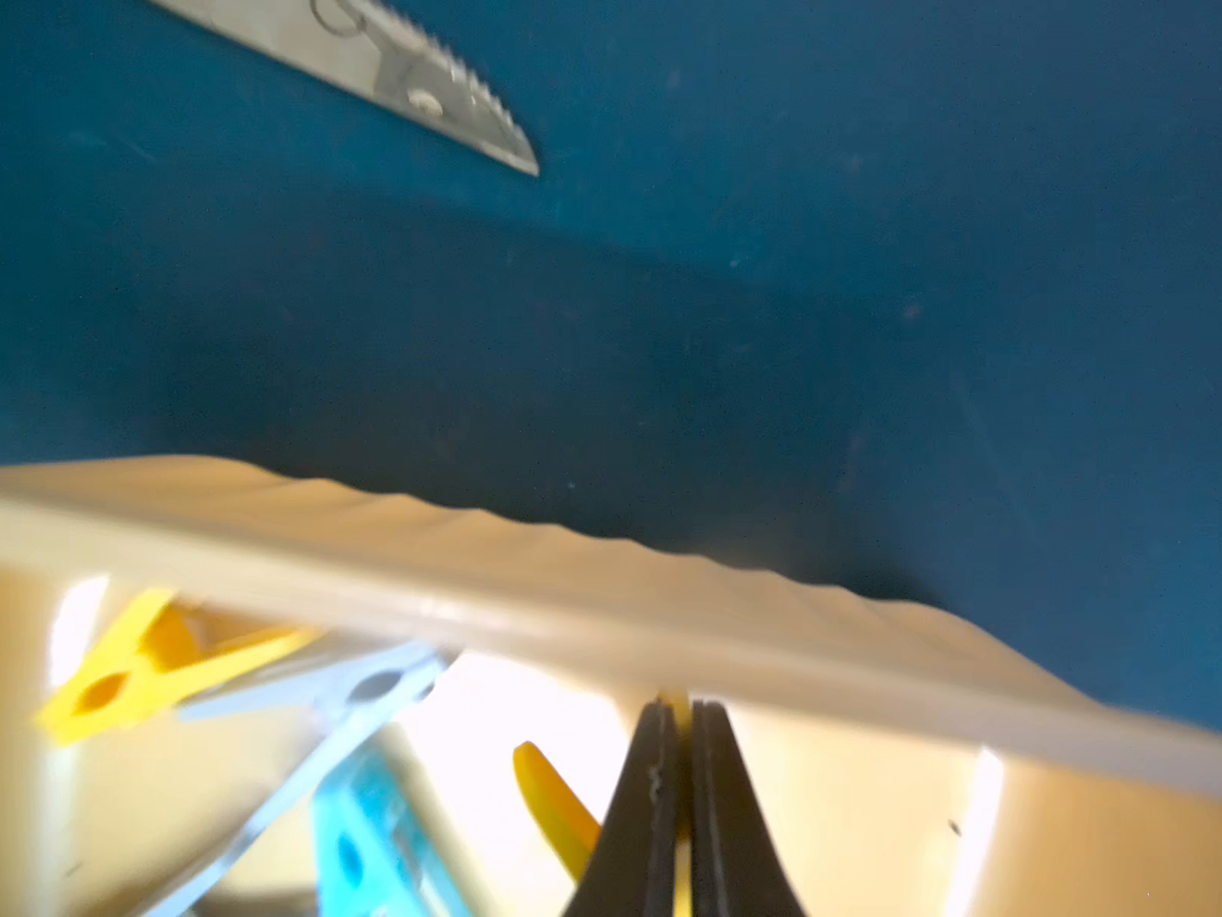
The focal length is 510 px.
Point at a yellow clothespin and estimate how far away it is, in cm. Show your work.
Pixel: (149, 663)
Opposite edges: (141, 592), (188, 695)
Span in the image = √((188 - 141)² + (695 - 592)²) = 113 px
Physical span ≈ 2.1 cm
Distance = focal length · physical span / span in the image = 510 · 2.1 / 113 = 9.5 cm
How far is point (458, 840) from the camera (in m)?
0.123
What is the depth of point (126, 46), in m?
0.106
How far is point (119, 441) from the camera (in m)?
0.114
